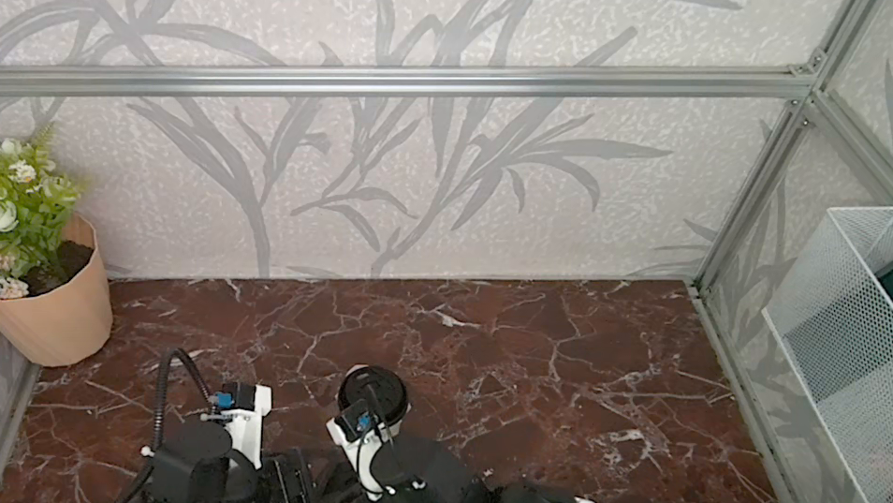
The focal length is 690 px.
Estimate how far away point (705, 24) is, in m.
0.926
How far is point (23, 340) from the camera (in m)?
1.035
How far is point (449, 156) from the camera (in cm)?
108.9
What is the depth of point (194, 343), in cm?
114.0
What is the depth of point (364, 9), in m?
0.911
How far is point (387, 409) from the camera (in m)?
0.857
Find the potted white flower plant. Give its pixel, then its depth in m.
(35, 263), 1.042 m
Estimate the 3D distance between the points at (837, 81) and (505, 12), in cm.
46.4
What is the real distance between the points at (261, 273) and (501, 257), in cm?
43.7
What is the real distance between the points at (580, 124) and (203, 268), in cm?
68.2
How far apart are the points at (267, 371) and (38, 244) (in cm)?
38.7
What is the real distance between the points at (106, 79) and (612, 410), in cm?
88.7
